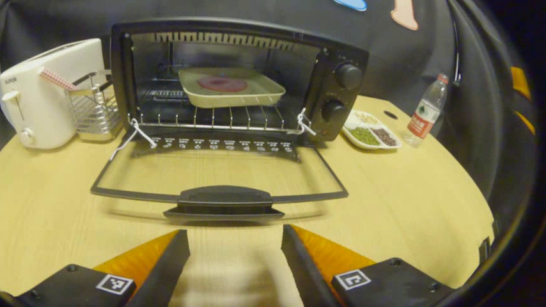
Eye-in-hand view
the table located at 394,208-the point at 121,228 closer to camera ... The point at 121,228.
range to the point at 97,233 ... 13.9 centimeters.
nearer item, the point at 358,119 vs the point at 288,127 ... The point at 288,127.
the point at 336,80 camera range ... 25.5 centimeters.
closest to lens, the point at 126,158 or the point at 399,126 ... The point at 126,158.
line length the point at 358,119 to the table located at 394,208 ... 26.9 centimeters.
